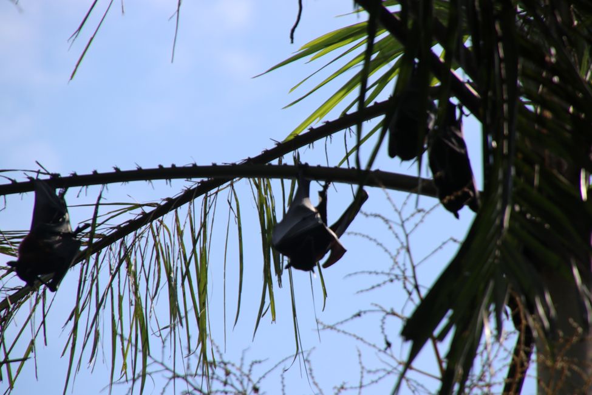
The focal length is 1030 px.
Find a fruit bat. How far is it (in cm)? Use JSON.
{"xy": [452, 164], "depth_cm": 236.2}
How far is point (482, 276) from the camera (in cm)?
175.0
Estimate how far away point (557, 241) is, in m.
1.80
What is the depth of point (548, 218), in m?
1.85
